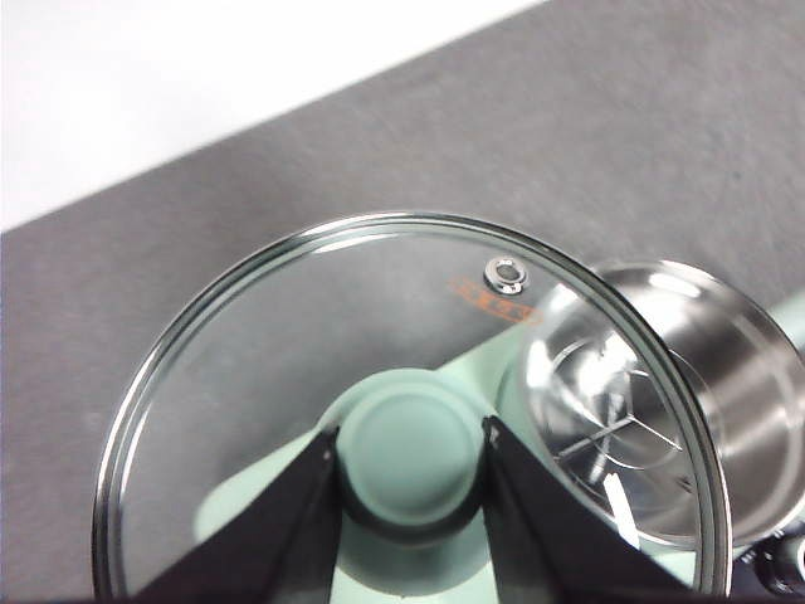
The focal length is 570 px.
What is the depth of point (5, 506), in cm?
39.7
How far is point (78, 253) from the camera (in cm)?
48.8
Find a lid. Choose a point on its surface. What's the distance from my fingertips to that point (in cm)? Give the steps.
Where the fingertips would meet: at (416, 439), depth ≈ 12.3 cm
Lid: at (420, 307), depth ≈ 46.1 cm
Ahead = object depth - fingertip depth = 46.1 - 12.3 = 33.8 cm
Right of the fingertips ≈ 0.6 cm
Down from the fingertips ≈ -2.6 cm
Distance = √(ahead² + right² + down²) = √(33.8² + 0.6² + (-2.6)²) = 33.9 cm
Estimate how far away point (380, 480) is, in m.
0.105
